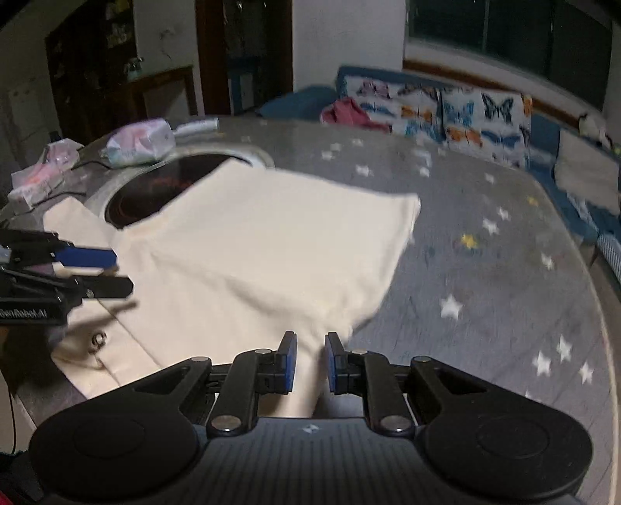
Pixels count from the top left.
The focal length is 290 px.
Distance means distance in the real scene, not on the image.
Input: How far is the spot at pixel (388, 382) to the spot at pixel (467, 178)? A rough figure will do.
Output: Roughly 45 centimeters.
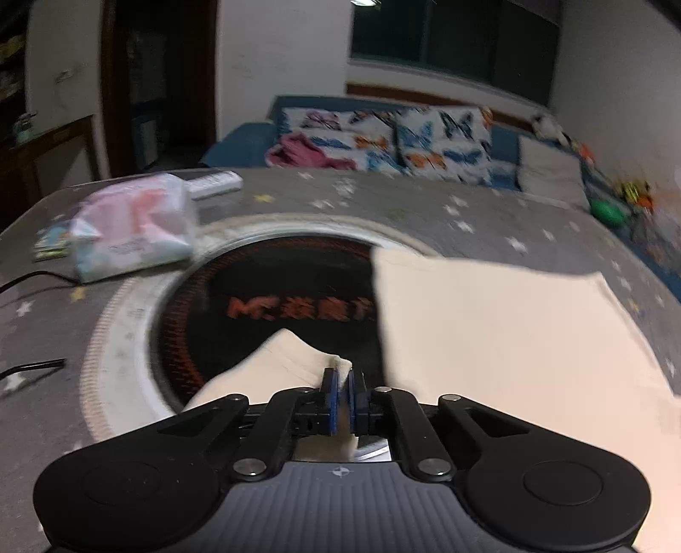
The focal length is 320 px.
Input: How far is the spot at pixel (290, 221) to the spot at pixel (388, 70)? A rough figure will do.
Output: Roughly 223 centimeters.
